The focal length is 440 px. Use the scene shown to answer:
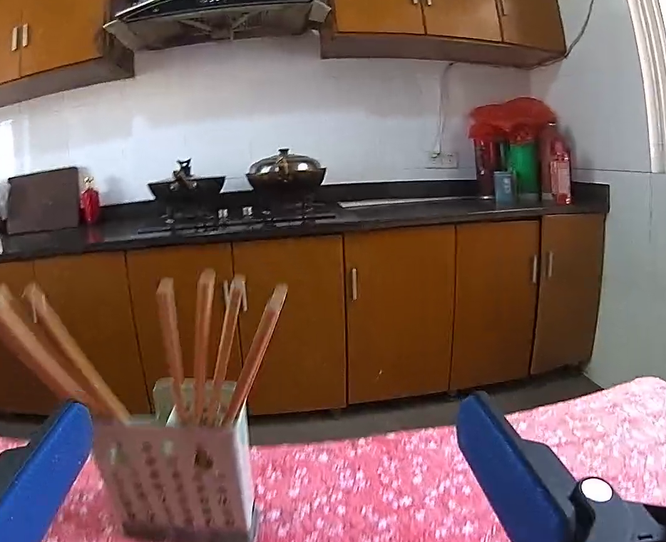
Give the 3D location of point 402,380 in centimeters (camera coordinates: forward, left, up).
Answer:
(162.6, -26.9, -41.0)

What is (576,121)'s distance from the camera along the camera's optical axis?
5.626 ft

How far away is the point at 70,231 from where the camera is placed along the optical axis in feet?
5.318

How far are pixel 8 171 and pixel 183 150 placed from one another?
0.955m

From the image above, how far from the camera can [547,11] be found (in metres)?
1.593

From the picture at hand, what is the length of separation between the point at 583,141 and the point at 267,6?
4.750 feet

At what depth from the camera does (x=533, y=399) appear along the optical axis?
1.642 m

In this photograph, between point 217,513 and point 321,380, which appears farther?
point 321,380

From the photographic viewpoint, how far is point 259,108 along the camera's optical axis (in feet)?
6.110

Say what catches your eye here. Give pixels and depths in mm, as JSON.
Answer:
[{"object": "holder", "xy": [180, 476], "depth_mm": 304}]

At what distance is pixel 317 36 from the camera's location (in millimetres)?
1828

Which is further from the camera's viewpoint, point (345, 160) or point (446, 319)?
point (345, 160)

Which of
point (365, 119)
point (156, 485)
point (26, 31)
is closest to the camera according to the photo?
point (156, 485)

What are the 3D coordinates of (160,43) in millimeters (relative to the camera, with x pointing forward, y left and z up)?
(1659, 738, 1020)

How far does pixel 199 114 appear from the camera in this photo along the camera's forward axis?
182.8 centimetres

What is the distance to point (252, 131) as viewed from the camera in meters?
1.876

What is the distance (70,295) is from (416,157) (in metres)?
1.598

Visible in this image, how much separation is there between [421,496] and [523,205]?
1.477m
